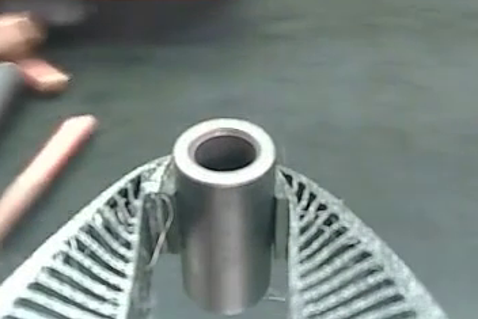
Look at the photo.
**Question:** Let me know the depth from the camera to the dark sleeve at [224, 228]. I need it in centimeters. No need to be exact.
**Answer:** 12

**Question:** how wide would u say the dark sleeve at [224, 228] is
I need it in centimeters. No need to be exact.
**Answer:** 2

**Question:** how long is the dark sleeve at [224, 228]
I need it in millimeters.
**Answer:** 42

